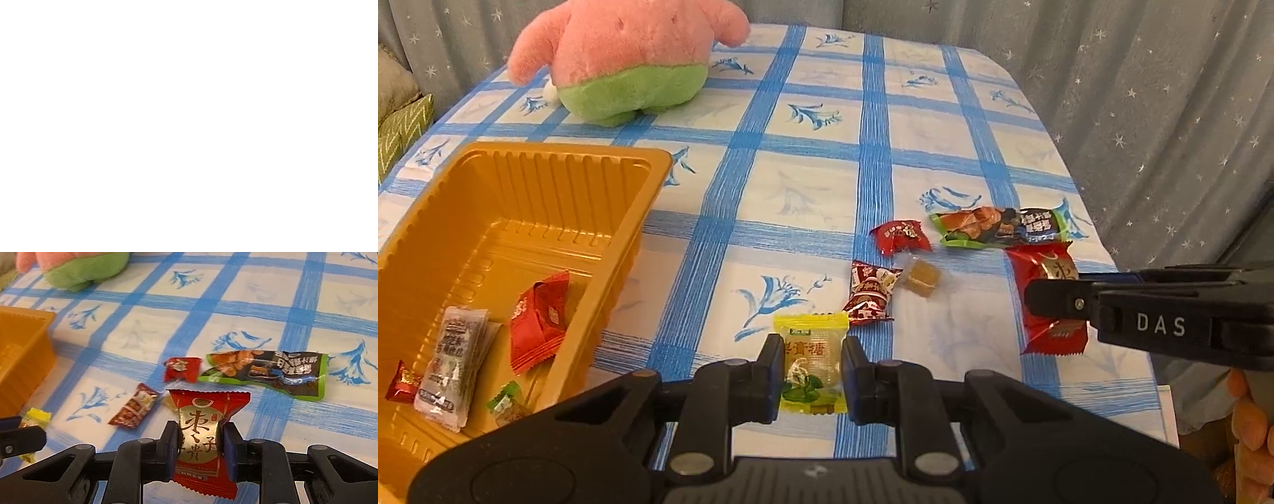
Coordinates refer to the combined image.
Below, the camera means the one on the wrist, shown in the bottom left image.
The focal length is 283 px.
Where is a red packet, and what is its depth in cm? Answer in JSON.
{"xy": [206, 439], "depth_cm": 12.9}
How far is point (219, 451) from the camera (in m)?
0.13
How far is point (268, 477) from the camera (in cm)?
7.3
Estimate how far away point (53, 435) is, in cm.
26.4
